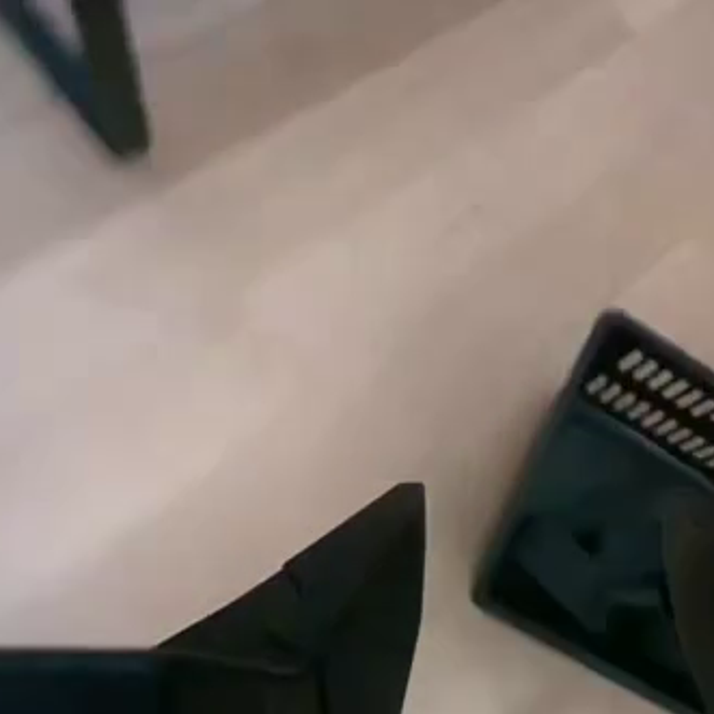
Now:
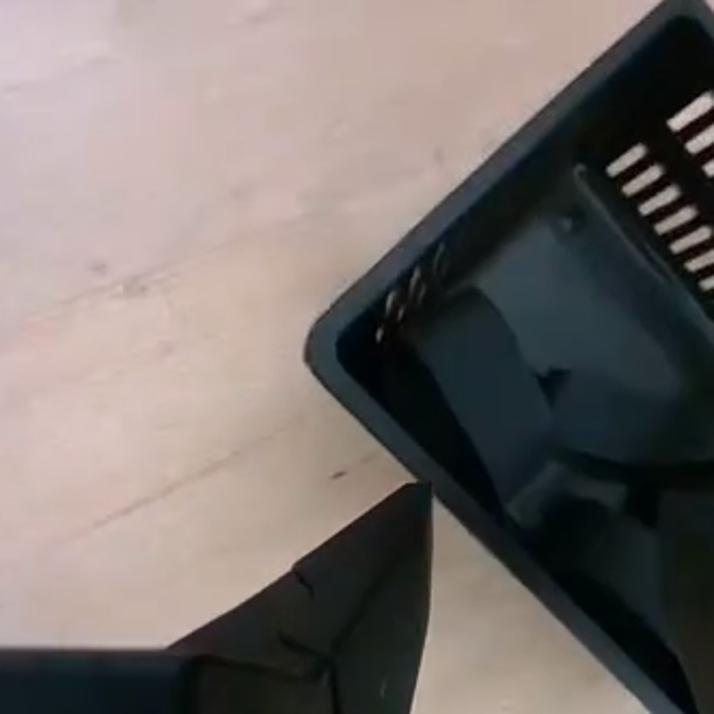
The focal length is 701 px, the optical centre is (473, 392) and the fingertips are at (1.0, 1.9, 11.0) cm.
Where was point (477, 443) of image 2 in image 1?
[561, 599]
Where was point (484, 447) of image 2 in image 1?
[565, 600]
